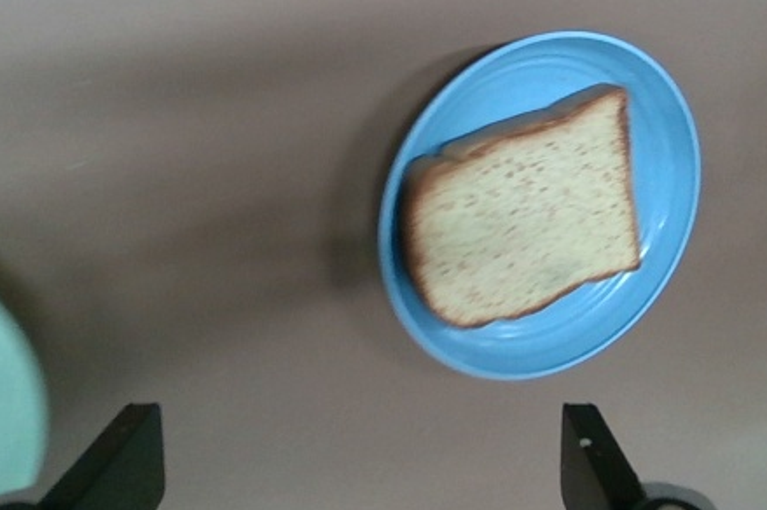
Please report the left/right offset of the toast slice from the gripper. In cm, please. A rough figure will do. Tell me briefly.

7 centimeters right, approximately.

